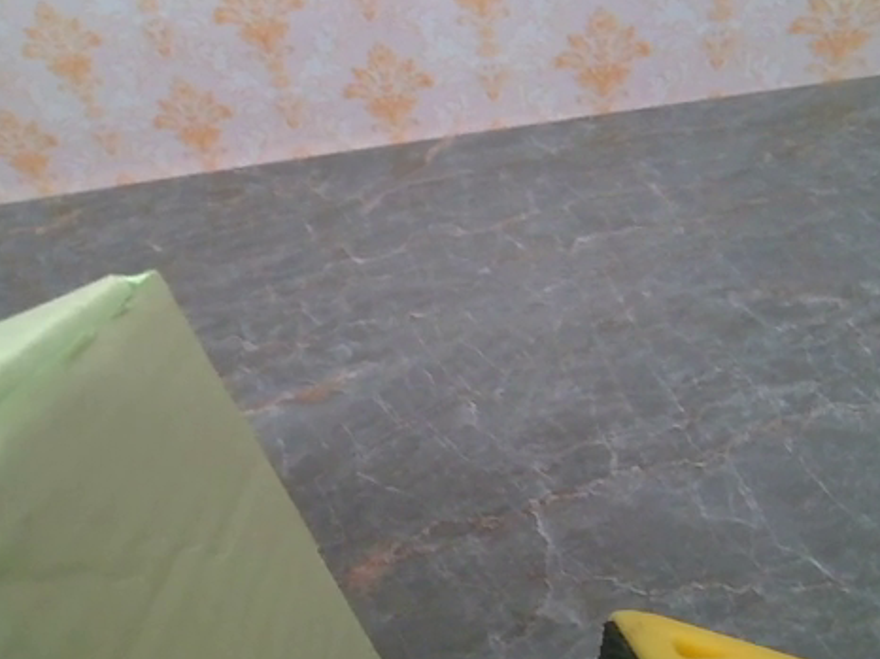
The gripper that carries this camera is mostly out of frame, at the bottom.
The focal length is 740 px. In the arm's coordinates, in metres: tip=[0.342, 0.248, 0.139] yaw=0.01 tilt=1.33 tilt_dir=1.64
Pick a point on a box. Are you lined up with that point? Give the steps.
Box: at (140, 546)
Spot straight below the gripper: below the picture
Error right in the picture ≈ -0.016 m
Error up in the picture ≈ -0.012 m (measured parallel to the ground, though from here the point appears above the landing spot)
Picture right, in the arm's axes = (cos(yaw), sin(yaw)) = (cos(0.01), sin(0.01)) = (1.000, 0.010)
Picture up, in the arm's axes = (-sin(yaw), cos(yaw)) = (-0.010, 1.000)
Move = error right · picture right + error up · picture up = -0.016 · (1.000, 0.010) + (-0.012) · (-0.010, 1.000) = (-0.016, -0.012) m
Goal = tip + move = (0.342, 0.248) + (-0.016, -0.012) = (0.326, 0.236) m
Distance to move = √((-0.016)² + (-0.012)²) = 0.02000 m
Lined up (within 0.02 m)? 0.02000 ≥ 0.02, so no
